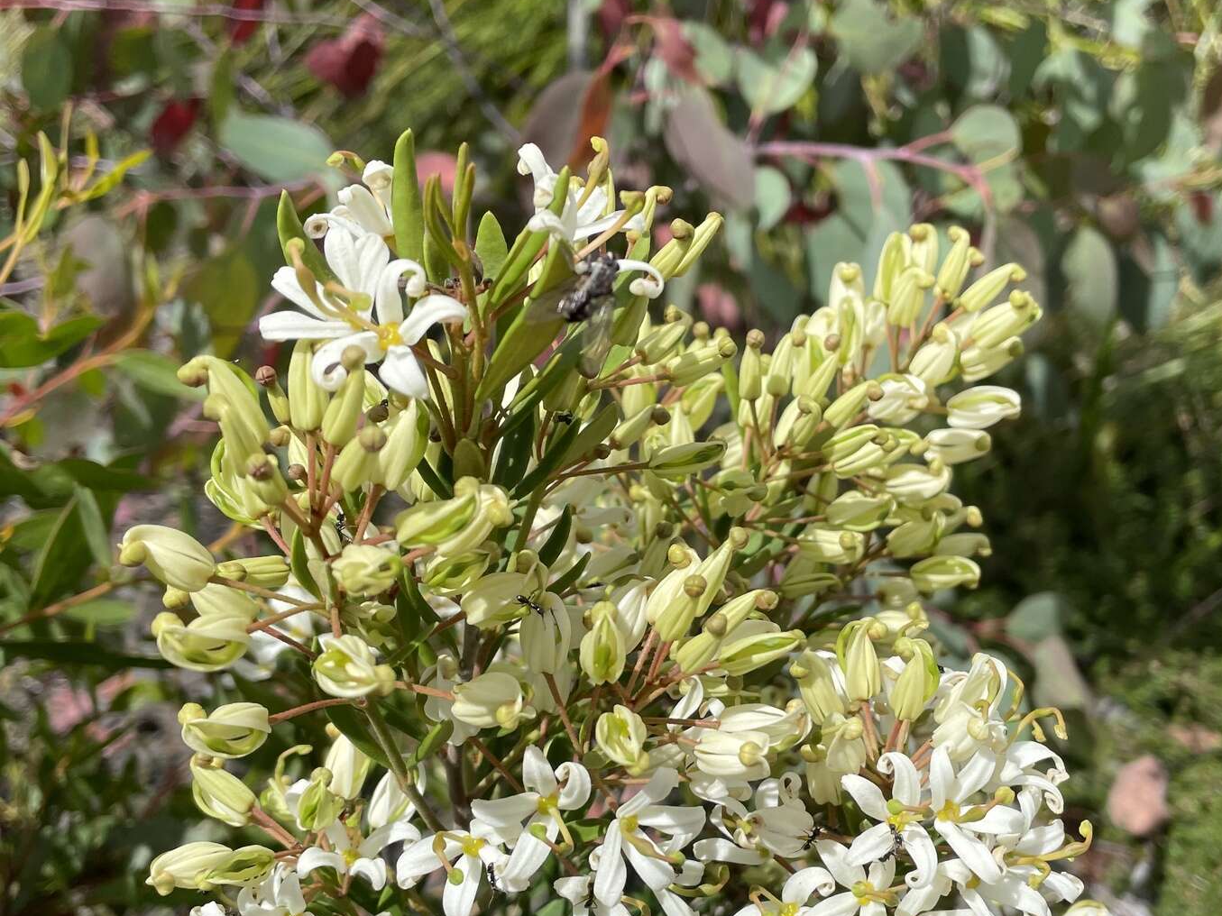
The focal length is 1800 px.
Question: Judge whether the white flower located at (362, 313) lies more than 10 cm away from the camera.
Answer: yes

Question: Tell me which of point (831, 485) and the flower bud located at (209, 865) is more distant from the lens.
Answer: Measured from the camera, the farther of point (831, 485) and the flower bud located at (209, 865) is point (831, 485).

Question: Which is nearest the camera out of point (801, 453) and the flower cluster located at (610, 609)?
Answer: When point (801, 453) and the flower cluster located at (610, 609) are compared by distance to the camera, the closer is the flower cluster located at (610, 609).

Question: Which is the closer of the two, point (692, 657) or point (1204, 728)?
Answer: Looking at point (692, 657) and point (1204, 728), the camera sits closer to point (692, 657).

